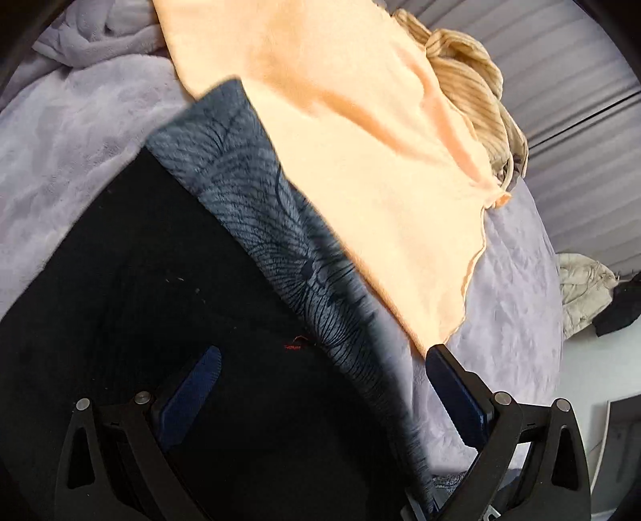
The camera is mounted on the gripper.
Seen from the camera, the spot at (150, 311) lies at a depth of 0.110 meters.
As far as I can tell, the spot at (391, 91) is 0.234 meters from the camera.
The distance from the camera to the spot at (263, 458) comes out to 0.118 meters.
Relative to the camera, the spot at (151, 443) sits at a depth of 0.043 meters.
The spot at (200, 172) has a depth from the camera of 0.134 meters.
